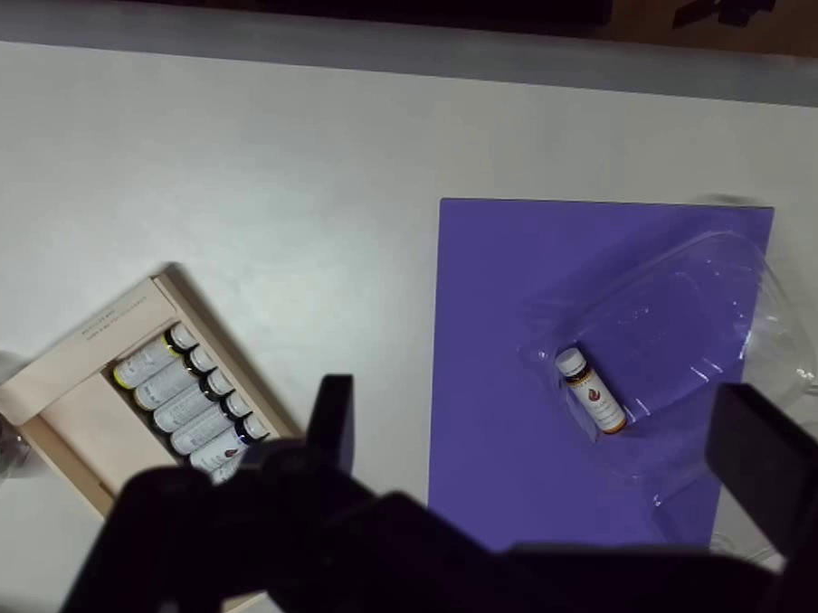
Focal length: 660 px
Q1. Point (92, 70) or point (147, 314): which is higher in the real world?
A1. point (147, 314)

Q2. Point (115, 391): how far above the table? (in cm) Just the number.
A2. 2.4

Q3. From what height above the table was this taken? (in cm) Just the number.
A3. 52.5

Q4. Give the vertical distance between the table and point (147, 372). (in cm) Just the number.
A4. 2.2

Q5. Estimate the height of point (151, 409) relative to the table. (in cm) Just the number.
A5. 2.1

